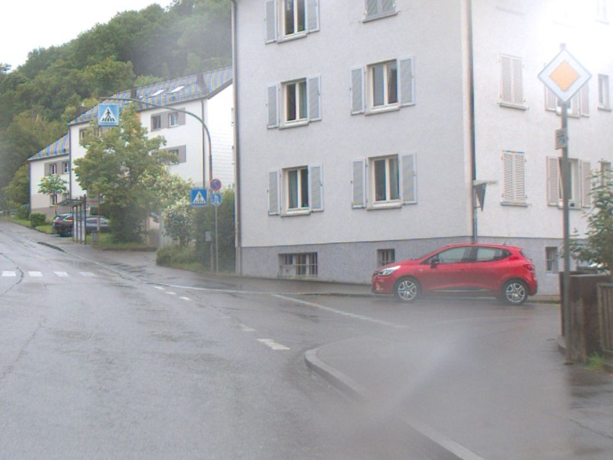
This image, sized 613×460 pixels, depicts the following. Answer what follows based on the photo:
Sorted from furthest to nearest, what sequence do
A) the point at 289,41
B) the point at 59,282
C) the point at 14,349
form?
the point at 289,41, the point at 59,282, the point at 14,349

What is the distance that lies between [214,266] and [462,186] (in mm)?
11076

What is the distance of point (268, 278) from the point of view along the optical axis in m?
36.1

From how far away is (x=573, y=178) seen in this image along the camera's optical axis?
36569 mm

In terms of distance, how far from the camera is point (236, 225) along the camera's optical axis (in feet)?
127

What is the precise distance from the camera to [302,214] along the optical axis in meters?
36.5

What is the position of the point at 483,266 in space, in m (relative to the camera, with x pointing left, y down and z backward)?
(-4.30, 0.85, -28.02)

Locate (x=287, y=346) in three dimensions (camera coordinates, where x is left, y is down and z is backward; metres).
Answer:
(0.26, 1.51, -15.29)

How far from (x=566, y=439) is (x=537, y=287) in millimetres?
20532

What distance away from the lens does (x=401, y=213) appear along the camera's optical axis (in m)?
33.8

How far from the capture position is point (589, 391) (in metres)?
9.73

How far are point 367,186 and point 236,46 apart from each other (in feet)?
25.2

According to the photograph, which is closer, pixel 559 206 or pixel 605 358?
pixel 605 358

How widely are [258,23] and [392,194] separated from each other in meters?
8.00

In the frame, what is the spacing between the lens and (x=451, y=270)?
91.8ft

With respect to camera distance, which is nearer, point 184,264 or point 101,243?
point 184,264

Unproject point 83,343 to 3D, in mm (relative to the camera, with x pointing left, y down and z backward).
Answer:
(3038, 1487, -15092)

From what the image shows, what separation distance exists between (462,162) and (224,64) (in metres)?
10.2

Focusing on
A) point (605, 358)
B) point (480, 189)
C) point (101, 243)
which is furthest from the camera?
point (101, 243)

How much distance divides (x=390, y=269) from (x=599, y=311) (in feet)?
53.5

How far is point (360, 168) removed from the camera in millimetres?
34706

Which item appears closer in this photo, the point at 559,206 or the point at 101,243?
the point at 559,206

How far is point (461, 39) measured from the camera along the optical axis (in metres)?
32.4
